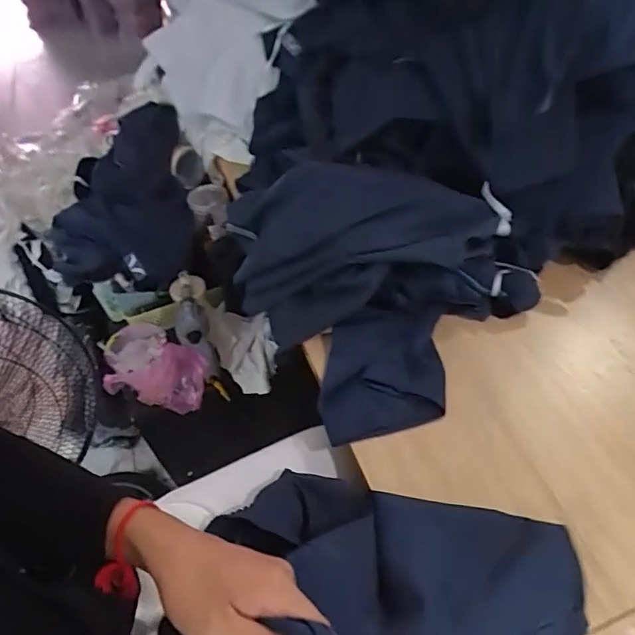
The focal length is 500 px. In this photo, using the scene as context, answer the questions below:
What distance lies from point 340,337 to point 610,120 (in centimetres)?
47.6

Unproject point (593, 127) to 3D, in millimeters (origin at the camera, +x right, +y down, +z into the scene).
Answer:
(374, -258, 676)

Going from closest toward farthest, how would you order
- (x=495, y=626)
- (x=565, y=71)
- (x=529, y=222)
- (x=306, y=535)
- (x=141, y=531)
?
(x=141, y=531)
(x=495, y=626)
(x=306, y=535)
(x=565, y=71)
(x=529, y=222)

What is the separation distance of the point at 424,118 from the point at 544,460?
47.3cm

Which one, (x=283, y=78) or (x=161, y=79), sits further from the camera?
(x=161, y=79)

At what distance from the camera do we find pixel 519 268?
0.695 meters

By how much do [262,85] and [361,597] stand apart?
0.831 m

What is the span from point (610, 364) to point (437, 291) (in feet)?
0.796

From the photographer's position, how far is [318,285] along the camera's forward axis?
72.6 centimetres

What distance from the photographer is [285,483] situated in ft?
1.945

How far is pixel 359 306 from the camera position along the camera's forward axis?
69.7cm

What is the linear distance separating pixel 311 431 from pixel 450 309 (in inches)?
10.04

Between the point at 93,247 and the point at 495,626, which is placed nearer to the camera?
the point at 495,626

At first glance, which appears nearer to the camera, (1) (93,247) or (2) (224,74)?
(2) (224,74)

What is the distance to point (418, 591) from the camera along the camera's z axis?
46.9 cm

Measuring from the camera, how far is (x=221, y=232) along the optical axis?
1.123m

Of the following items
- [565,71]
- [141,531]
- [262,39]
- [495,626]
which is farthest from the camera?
[262,39]

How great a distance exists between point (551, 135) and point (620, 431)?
38.5cm

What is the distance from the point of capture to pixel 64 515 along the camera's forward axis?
0.413 metres

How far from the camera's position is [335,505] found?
56.3cm

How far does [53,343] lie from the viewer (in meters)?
1.408

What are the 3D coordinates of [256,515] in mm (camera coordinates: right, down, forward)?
(-67, 217, 546)

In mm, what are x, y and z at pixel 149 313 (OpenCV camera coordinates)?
(-401, -10, 1187)
